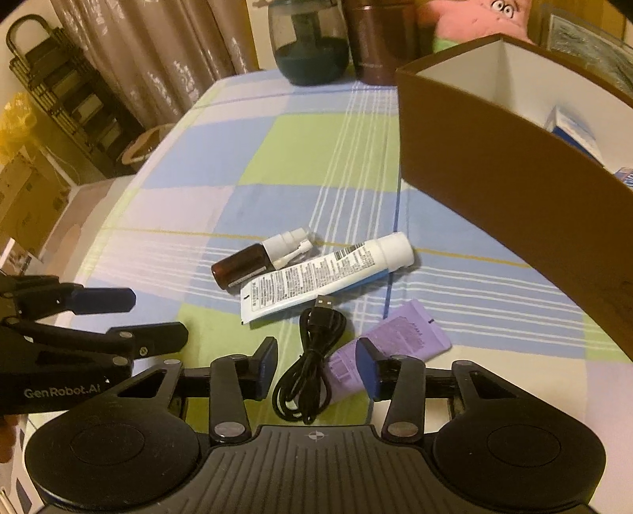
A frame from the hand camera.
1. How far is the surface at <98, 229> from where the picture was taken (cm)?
79.4
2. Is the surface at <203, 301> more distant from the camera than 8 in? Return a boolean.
true
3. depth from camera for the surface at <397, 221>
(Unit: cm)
25.0
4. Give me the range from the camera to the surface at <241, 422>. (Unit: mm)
60
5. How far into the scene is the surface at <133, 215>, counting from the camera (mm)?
334
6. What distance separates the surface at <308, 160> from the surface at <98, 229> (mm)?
867
